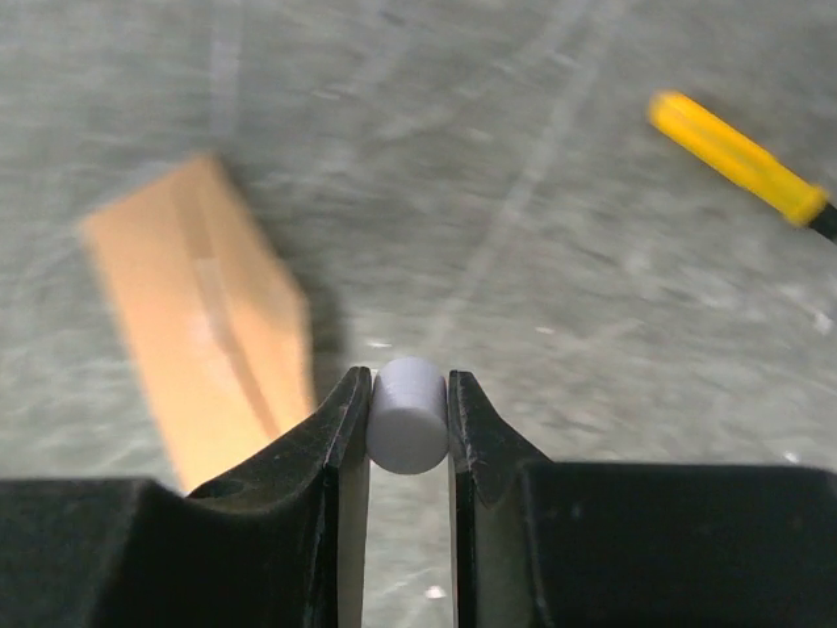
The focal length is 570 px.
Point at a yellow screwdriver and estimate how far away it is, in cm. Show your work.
Location: (737, 157)
Endpoints: (787, 219), (811, 184)
Size in pixels = sqrt((811 - 787)**2 + (219 - 184)**2) = 42 px
Real size ~ 1.7 cm
Distance from the camera = focal length * real size / size in pixels = 570 * 1.7 / 42 = 23.1 cm
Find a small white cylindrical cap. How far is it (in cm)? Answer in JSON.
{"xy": [406, 417], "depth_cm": 12.8}
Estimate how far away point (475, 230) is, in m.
0.31
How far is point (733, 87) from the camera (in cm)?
26.1
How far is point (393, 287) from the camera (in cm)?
32.9
